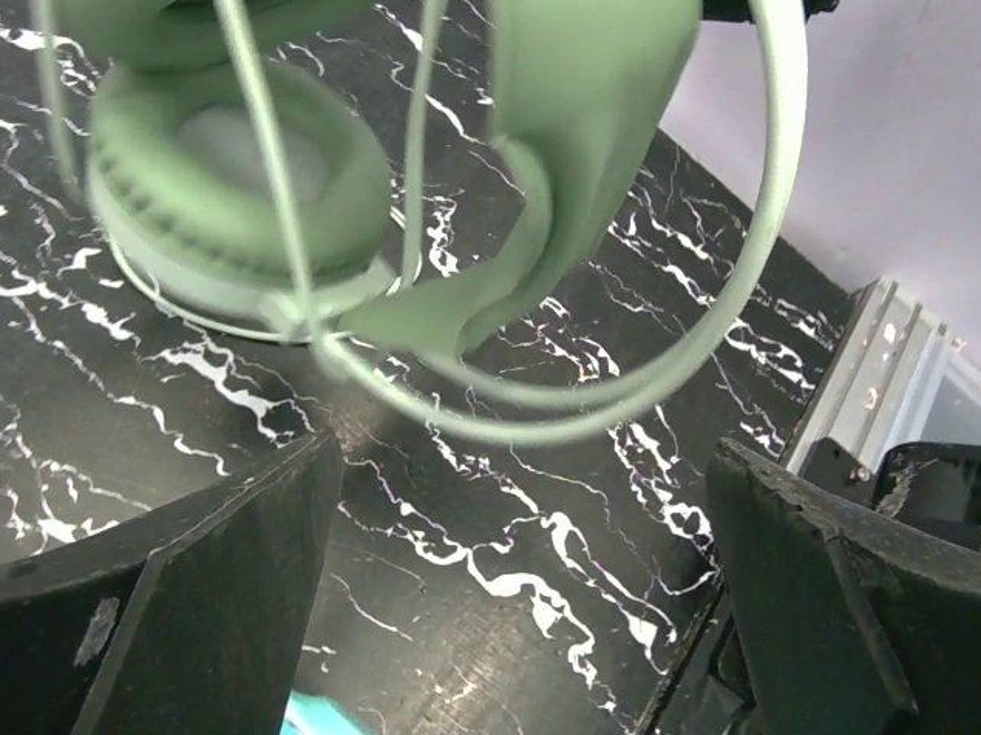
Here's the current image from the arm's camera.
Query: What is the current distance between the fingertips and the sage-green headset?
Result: 11.1 cm
